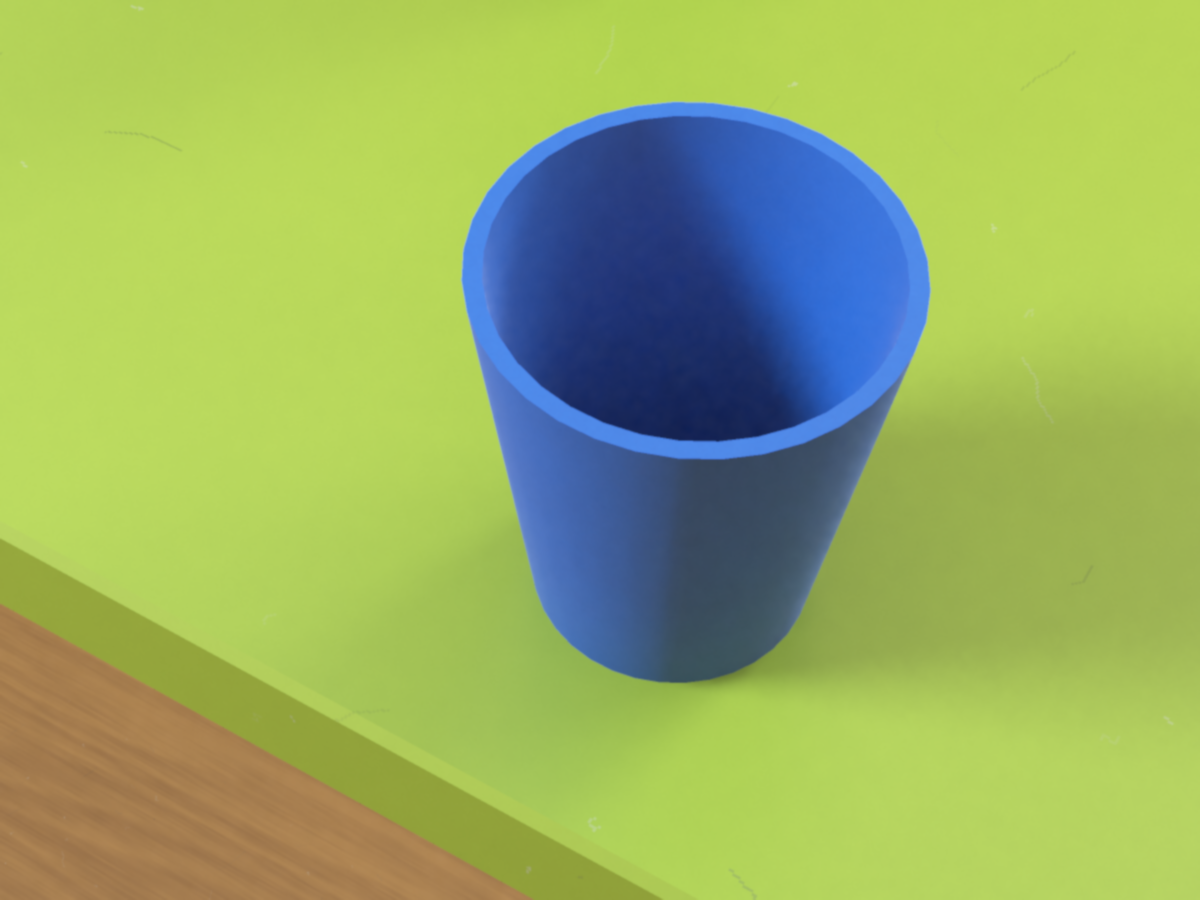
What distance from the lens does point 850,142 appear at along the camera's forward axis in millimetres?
470

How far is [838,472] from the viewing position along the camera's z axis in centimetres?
34.7

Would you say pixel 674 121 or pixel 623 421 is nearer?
pixel 674 121

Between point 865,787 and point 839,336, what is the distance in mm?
74

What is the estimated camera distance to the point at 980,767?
0.39m

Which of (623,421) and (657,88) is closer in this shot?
(623,421)

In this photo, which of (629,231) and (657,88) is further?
(657,88)

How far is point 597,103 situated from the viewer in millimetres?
475

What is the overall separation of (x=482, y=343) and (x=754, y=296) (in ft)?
0.22

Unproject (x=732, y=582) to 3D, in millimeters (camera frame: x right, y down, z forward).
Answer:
(20, 20, 363)

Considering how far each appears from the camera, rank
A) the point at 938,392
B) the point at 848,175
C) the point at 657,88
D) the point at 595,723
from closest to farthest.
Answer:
the point at 848,175, the point at 595,723, the point at 938,392, the point at 657,88

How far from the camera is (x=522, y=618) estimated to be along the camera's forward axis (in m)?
0.40

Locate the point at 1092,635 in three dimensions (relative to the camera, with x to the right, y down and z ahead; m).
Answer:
(0.084, 0.032, 0.403)

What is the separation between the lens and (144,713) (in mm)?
1468

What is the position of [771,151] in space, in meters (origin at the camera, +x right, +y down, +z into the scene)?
(0.027, -0.046, 0.367)

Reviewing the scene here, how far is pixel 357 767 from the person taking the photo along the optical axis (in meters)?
0.40

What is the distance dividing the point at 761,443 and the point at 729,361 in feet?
0.24

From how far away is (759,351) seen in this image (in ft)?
1.30

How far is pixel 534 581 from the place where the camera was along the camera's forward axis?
0.40m

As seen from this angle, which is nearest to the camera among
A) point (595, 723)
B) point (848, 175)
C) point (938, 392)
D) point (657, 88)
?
point (848, 175)

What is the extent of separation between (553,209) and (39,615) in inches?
5.16

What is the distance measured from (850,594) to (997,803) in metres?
0.04

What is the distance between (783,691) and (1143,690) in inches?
2.39
